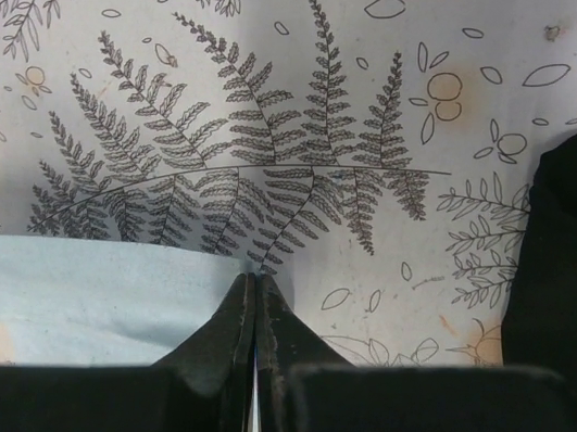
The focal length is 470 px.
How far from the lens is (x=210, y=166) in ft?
0.521

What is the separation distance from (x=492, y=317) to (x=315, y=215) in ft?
0.210

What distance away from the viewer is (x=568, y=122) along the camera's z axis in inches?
5.03

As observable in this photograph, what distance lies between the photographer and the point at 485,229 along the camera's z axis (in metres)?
0.142

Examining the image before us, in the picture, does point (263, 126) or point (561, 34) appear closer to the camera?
point (561, 34)

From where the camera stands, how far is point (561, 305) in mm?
137

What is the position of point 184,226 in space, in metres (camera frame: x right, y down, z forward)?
(-0.038, 0.004, 0.169)

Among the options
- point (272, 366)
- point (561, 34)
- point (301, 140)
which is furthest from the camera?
point (301, 140)

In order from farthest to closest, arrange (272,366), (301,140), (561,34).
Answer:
(301,140)
(561,34)
(272,366)

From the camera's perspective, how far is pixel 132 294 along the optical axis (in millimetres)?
173

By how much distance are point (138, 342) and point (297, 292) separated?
0.072 meters

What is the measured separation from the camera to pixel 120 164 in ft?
0.551

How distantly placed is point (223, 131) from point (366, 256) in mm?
62

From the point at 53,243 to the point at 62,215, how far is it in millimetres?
18

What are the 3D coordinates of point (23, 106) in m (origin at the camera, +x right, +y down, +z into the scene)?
(-0.100, -0.041, 0.171)

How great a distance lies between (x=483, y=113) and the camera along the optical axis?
5.21 inches

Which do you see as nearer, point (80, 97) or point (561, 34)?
point (561, 34)

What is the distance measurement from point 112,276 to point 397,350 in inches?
4.18

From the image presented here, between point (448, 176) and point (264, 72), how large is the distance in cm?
6.3

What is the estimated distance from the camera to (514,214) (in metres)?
0.139

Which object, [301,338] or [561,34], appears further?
[561,34]

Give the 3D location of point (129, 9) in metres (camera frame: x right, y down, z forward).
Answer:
(-0.051, -0.066, 0.148)

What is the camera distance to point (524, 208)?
13.8 cm
